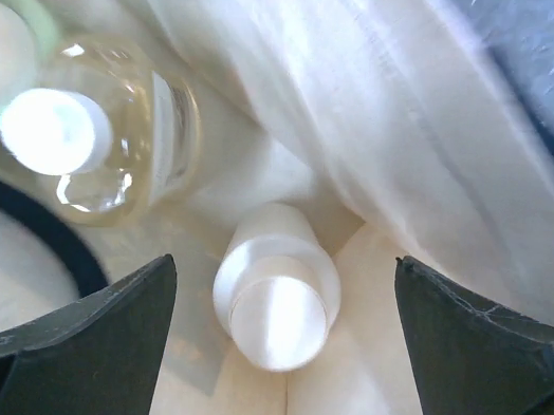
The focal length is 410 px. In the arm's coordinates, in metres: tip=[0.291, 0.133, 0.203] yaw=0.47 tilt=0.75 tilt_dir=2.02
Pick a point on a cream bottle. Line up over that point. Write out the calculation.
Cream bottle: at (274, 287)
Where the gripper would land: (282, 233)
Gap right in the image ≈ -0.004 m
Gap up in the image ≈ -0.016 m
Image right, in the arm's axes = (cos(yaw), sin(yaw)) = (cos(0.47), sin(0.47)) = (0.892, 0.453)
Image up, in the arm's axes = (-sin(yaw), cos(yaw)) = (-0.453, 0.892)
Move = gap right × image right + gap up × image up = -0.004 × (0.892, 0.453) + (-0.016) × (-0.453, 0.892) = (0.004, -0.016) m
Target = tip + move = (0.291, 0.133) + (0.004, -0.016) = (0.295, 0.117) m
Length of the move = √(0.004² + (-0.016)²) = 0.016 m
Lined up already (within 0.02 m)? 0.016 < 0.02, so yes
